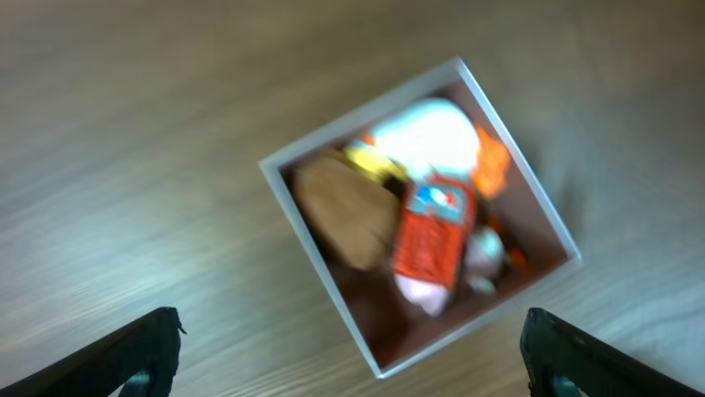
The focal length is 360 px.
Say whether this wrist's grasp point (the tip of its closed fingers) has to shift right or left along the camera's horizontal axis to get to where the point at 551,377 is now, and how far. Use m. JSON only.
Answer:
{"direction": "right", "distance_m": 0.047}

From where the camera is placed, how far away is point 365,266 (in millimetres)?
309

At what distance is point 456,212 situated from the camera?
0.31 meters

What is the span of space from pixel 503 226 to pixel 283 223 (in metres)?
0.23

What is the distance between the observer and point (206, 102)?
15.57 inches

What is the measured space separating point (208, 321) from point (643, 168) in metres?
0.50

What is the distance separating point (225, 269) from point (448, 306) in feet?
0.75

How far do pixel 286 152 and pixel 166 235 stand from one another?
0.17 metres

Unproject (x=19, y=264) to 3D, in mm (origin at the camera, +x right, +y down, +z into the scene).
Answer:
(-345, 66, 365)

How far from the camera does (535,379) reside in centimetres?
8.8

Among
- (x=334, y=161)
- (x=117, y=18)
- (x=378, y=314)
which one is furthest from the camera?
(x=117, y=18)

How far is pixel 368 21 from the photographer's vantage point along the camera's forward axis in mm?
415

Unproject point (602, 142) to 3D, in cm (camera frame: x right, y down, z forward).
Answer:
(28.1, -6.4, 40.1)

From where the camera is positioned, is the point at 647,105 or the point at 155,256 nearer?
the point at 155,256

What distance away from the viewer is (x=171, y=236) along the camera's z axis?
0.37 metres

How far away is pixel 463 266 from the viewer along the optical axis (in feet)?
1.12

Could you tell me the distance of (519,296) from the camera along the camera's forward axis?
0.29 m

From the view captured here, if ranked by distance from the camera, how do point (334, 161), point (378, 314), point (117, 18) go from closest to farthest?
point (334, 161), point (378, 314), point (117, 18)

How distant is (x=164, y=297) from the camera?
0.36 metres

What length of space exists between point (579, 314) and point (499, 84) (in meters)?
0.27

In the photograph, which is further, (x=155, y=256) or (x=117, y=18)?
(x=117, y=18)

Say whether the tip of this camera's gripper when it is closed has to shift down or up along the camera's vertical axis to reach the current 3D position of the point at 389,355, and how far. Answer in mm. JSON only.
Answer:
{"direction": "down", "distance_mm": 97}

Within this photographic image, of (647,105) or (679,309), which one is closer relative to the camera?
(679,309)

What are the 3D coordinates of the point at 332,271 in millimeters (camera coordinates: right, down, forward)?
(-22, 75, 371)

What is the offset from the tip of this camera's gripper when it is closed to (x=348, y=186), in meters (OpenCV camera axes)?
(-0.003, -0.045, 0.214)

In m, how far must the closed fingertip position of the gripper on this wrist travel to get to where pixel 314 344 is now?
0.29

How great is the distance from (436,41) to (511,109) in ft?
0.38
